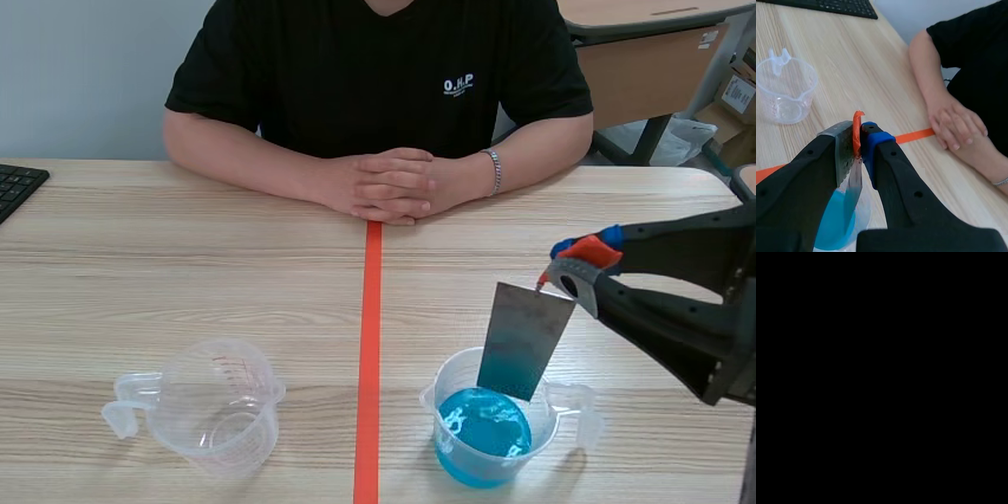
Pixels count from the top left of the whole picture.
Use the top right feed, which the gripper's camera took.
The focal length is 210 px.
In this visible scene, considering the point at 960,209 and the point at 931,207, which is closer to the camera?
the point at 931,207

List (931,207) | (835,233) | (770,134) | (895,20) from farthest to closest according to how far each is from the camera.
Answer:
(895,20)
(770,134)
(835,233)
(931,207)

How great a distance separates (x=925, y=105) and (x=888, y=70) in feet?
0.475

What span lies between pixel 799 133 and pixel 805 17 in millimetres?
410

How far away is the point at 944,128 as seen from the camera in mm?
449

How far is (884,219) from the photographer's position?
32.5 cm

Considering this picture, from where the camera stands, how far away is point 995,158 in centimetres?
43.4

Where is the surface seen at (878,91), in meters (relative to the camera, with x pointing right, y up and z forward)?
(-0.009, 0.087, 0.510)

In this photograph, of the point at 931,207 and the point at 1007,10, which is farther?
the point at 1007,10

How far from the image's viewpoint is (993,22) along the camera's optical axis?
1.685ft

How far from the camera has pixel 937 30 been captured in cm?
60.2

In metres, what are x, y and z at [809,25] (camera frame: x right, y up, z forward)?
(-0.205, 0.286, 0.573)

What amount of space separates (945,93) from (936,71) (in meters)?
0.083

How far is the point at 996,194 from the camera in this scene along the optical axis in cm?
44.3

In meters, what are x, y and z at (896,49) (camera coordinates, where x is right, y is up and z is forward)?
(0.049, 0.249, 0.667)

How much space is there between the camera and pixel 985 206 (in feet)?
1.351

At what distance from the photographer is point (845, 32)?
618 millimetres

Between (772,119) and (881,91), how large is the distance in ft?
0.846

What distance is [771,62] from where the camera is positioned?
1.071 feet

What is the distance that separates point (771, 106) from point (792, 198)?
0.931 feet

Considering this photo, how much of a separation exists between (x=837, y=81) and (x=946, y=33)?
0.346 m

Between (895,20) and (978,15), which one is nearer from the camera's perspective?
(978,15)

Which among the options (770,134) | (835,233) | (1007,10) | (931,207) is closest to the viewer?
(931,207)
